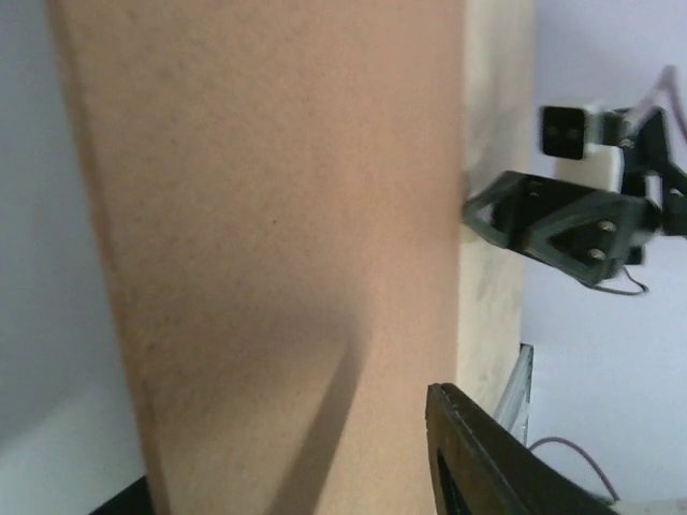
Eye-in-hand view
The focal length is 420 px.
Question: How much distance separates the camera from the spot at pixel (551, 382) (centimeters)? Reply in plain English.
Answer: In this image, the depth of the spot at pixel (551, 382) is roughly 72.3 cm.

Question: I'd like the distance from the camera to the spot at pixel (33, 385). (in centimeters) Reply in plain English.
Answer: Looking through the camera, the spot at pixel (33, 385) is about 9.2 cm away.

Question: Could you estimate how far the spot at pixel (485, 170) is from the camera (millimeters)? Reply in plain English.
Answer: Along the camera's viewing axis, the spot at pixel (485, 170) is 378 mm out.

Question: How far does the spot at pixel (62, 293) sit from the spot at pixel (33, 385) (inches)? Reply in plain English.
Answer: The vector from the spot at pixel (33, 385) to the spot at pixel (62, 293) has a length of 0.8 in.

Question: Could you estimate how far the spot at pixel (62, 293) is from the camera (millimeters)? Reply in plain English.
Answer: The distance between the lens and the spot at pixel (62, 293) is 95 mm.

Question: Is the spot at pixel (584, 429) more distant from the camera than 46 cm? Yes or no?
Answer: Yes.

